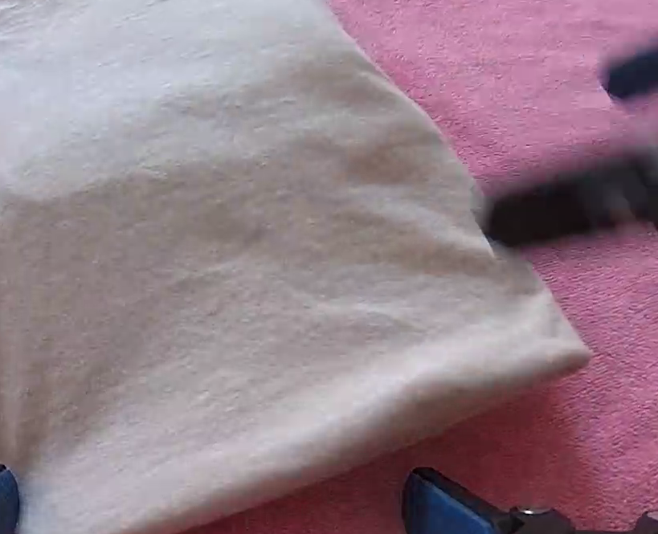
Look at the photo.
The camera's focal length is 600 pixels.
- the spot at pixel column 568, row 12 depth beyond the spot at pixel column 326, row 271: 14.5 centimetres
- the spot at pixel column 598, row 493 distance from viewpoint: 14.4 centimetres
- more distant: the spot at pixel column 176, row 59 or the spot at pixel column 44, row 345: The spot at pixel column 176, row 59
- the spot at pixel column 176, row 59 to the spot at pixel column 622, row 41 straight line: 25.2 centimetres
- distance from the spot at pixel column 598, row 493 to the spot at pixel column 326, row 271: 9.7 centimetres
